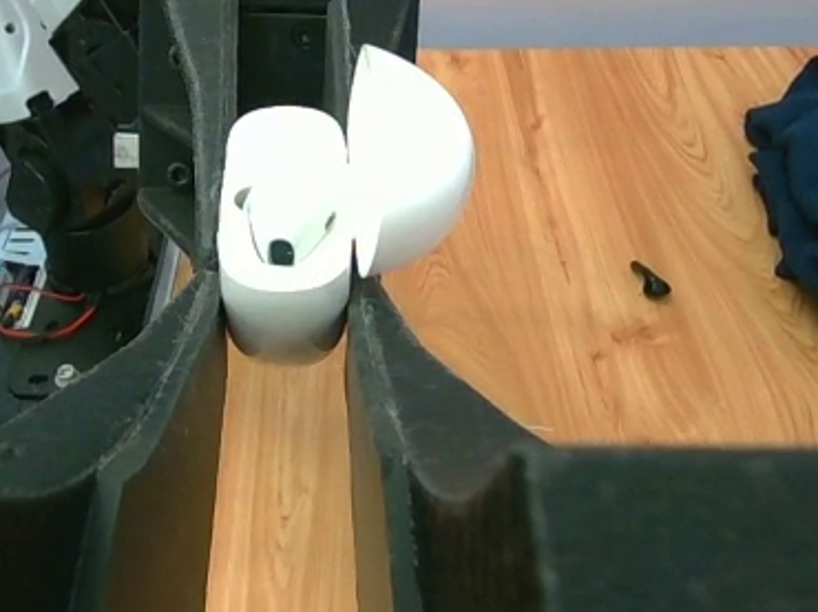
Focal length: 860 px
- Confirm or deny: the charging case is wider than 70mm. Yes or no?
= No
